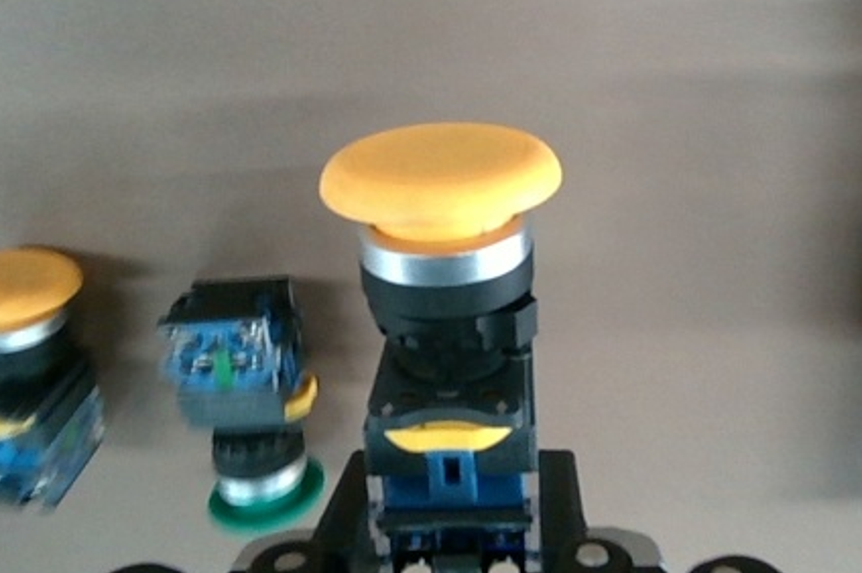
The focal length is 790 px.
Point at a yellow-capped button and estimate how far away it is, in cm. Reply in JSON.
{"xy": [450, 179], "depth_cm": 11.5}
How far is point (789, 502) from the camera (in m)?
0.294
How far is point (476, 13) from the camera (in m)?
0.223
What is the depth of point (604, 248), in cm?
25.3
